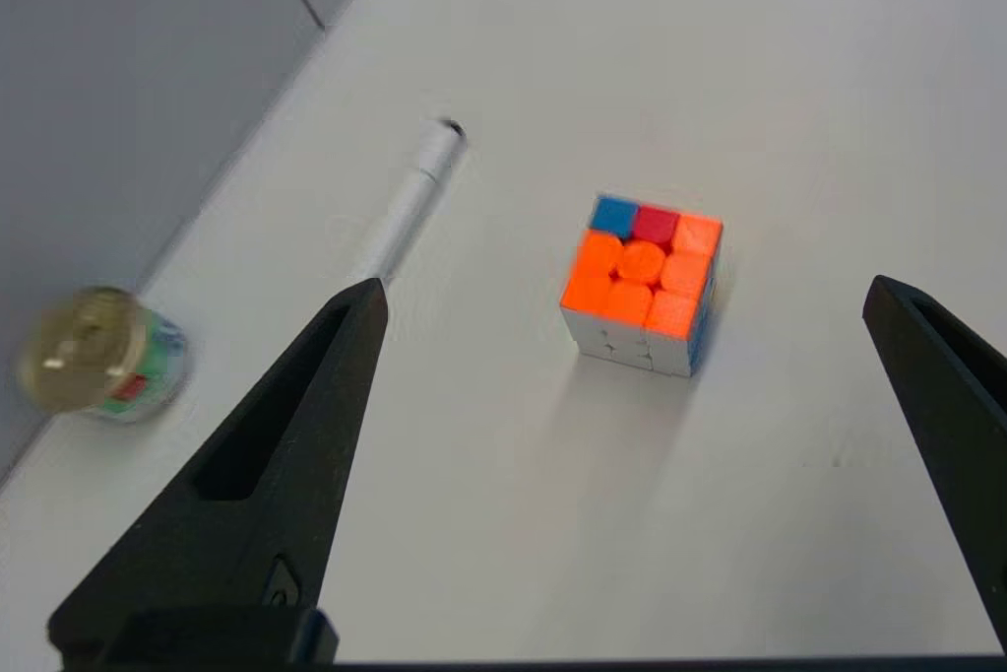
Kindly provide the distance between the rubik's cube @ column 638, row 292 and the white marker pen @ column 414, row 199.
15.7 centimeters
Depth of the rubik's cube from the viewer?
25.9 centimeters
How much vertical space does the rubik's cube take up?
5.6 centimeters
